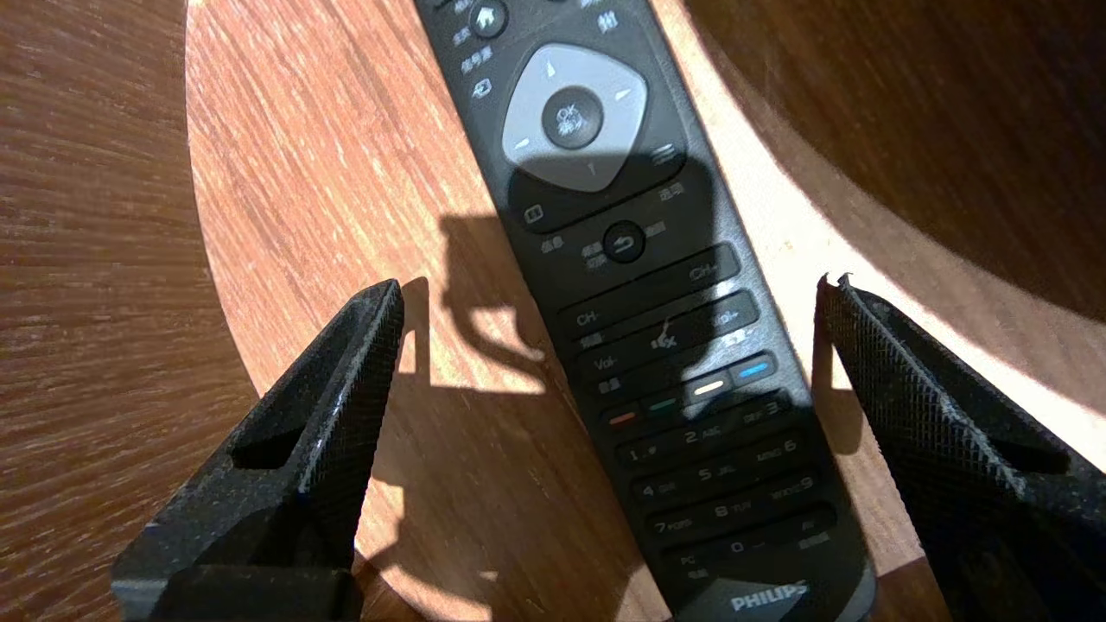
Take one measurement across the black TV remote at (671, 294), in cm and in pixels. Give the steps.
Physical size ≈ 4.9 cm
Edges: (553, 343), (755, 261)
Size in pixels = √((755 − 553)² + (343 − 261)²) = 218 px
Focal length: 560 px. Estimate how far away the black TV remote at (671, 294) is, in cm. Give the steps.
Depth = focal length × physical size / size in pixels = 560 × 4.9 / 218 = 12.6 cm
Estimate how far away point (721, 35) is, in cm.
13.2
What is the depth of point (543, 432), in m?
0.150
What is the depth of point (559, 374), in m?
0.147
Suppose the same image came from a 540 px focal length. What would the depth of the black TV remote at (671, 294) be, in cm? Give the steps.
Depth = focal length × physical size / size in pixels = 540 × 4.9 / 218 = 12.1 cm
